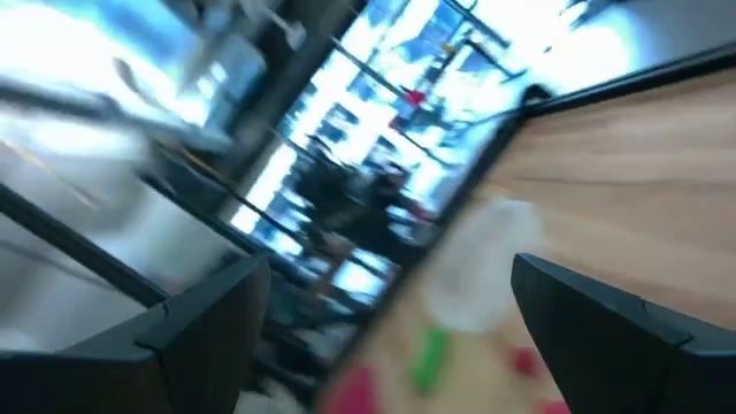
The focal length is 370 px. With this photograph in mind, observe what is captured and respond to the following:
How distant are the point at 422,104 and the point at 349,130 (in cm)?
84.2

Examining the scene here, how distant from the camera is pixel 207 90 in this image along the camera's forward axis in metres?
3.405

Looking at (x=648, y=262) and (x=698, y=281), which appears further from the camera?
(x=648, y=262)

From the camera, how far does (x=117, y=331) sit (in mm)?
62

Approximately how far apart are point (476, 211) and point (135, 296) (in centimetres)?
66.9

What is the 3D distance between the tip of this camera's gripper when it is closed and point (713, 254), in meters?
0.277

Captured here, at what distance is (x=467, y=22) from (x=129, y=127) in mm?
3447

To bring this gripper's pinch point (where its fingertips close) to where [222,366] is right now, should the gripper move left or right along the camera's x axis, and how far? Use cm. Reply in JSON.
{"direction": "left", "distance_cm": 4.0}

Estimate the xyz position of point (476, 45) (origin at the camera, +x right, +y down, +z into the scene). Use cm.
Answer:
(120.1, -176.6, 405.6)

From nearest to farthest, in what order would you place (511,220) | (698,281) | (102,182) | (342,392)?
(698,281)
(511,220)
(342,392)
(102,182)

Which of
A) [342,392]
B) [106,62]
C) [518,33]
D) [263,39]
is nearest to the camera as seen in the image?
[342,392]

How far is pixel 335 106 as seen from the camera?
377.5 centimetres

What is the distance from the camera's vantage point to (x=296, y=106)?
367.8 cm

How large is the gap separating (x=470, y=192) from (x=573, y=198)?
1.045ft

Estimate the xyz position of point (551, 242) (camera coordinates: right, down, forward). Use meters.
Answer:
(0.213, 0.040, 0.429)

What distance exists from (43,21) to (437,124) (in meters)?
3.223

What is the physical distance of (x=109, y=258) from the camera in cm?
72.0

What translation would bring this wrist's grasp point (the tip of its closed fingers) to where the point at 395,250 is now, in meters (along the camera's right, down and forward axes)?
(0.048, 0.069, 0.665)

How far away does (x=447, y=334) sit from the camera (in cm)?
49.8

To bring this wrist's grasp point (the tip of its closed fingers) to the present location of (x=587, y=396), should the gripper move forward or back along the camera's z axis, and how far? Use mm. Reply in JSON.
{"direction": "back", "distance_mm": 31}

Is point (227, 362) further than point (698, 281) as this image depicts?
No

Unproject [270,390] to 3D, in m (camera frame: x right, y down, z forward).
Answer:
(-0.200, 0.383, 0.780)

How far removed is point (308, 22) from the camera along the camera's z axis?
373.1cm

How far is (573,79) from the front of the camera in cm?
282.4

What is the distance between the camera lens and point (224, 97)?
3476 millimetres

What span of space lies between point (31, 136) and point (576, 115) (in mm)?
2778

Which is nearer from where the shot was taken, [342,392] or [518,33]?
[342,392]
